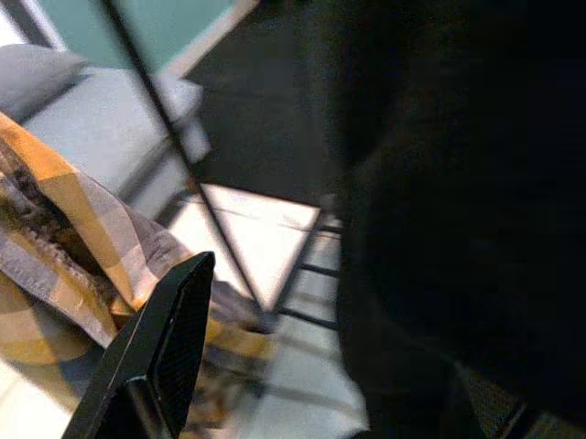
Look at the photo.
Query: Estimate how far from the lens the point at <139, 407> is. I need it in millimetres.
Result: The camera is separated from the point at <139, 407> by 68 millimetres.
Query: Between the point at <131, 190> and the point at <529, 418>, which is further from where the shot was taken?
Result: Of the two, the point at <529, 418> and the point at <131, 190>, the farther is the point at <131, 190>.
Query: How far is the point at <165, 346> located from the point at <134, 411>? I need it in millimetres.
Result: The segment joining the point at <165, 346> and the point at <134, 411> has a length of 12 millimetres.
